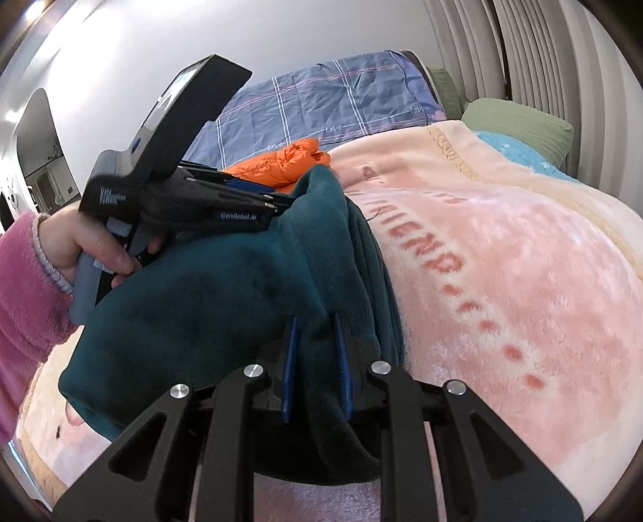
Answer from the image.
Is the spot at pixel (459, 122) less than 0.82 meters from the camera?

Yes

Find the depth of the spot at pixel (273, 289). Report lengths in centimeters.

I'd say 11.5 centimeters.

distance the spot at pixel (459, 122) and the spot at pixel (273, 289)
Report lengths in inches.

About 28.6 inches apart.

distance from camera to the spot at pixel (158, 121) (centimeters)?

I'd estimate 9.1 centimeters.

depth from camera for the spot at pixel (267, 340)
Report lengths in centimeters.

10.4 centimeters from the camera.

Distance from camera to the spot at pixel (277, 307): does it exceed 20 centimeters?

No

